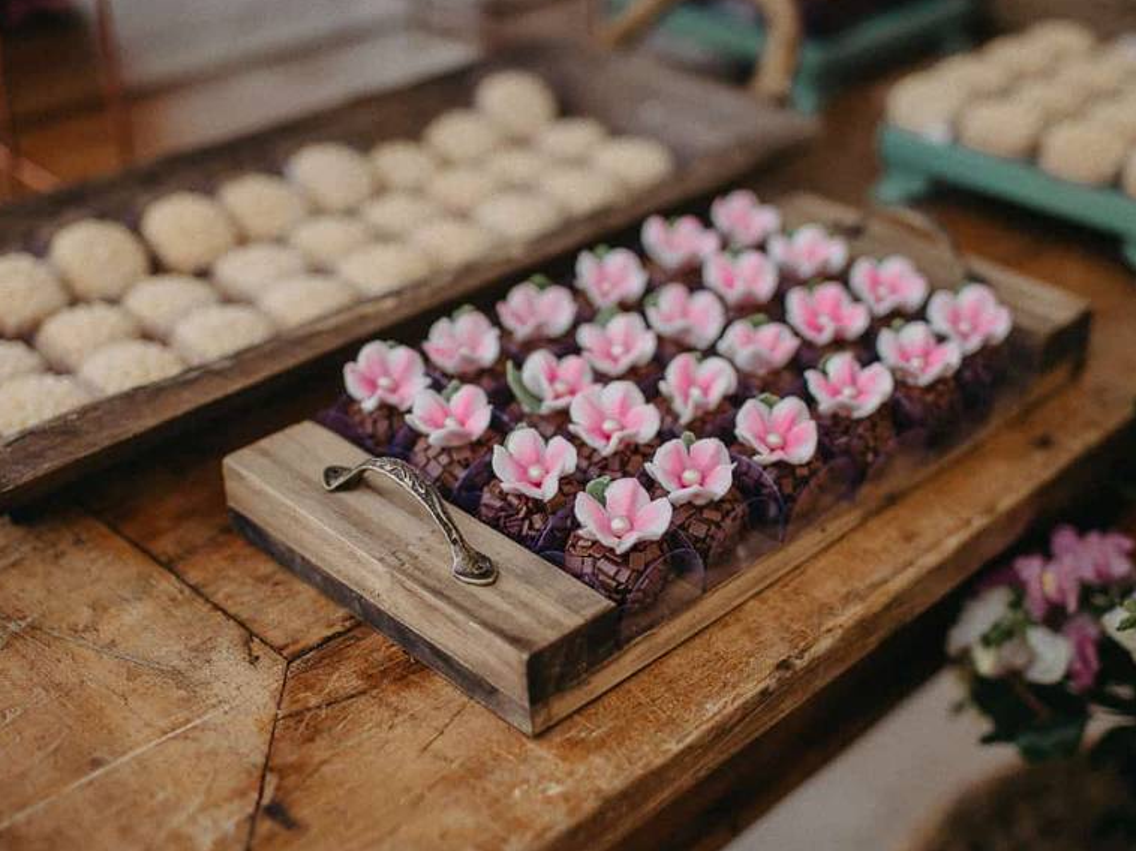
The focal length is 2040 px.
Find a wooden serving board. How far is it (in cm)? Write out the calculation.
Position in the image: (543, 603)
Edge pixels: (345, 603), (1082, 357)
Span in the image = √((1082 - 345)² + (603 - 357)²) = 777 px
True span ≈ 23.4 cm
Distance = focal length · true span / span in the image = 2040 · 23.4 / 777 = 61.4 cm
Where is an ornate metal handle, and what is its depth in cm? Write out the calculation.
Position in the image: (429, 501)
Edge pixels: (333, 465), (495, 573)
Span in the image = √((495 - 333)² + (573 - 465)²) = 195 px
True span ≈ 5.7 cm
Distance = focal length · true span / span in the image = 2040 · 5.7 / 195 = 59.6 cm
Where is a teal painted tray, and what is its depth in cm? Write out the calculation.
Position in the image: (829, 50)
Edge pixels: (613, 11), (967, 35)
Span in the image = √((967 - 613)² + (35 - 11)²) = 355 px
True span ≈ 17.5 cm
Distance = focal length · true span / span in the image = 2040 · 17.5 / 355 = 100.6 cm
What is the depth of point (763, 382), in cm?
67.7
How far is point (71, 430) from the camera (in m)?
0.639
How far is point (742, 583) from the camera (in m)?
0.631
